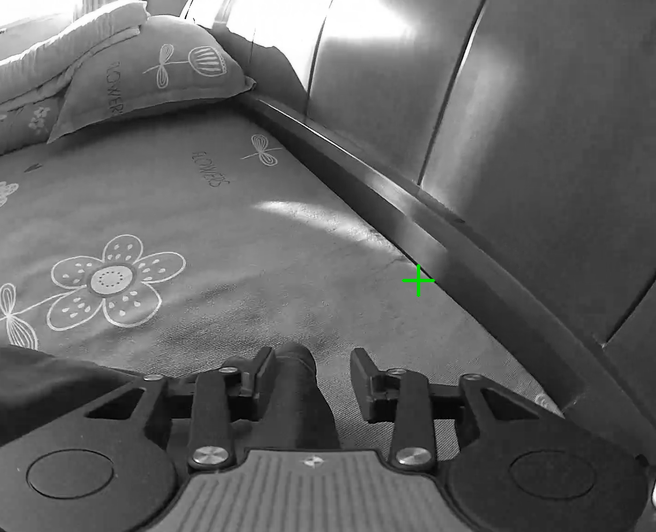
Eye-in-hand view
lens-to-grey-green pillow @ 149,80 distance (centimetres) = 54.4
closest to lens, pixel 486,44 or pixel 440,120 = pixel 486,44
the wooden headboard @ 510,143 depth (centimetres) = 26.9
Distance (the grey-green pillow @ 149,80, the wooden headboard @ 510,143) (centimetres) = 64.0
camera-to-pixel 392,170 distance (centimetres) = 39.6
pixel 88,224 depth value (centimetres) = 35.9
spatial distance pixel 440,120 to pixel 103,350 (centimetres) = 39.0
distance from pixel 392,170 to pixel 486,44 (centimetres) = 18.9
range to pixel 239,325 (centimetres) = 28.3
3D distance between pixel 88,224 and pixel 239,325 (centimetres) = 26.3
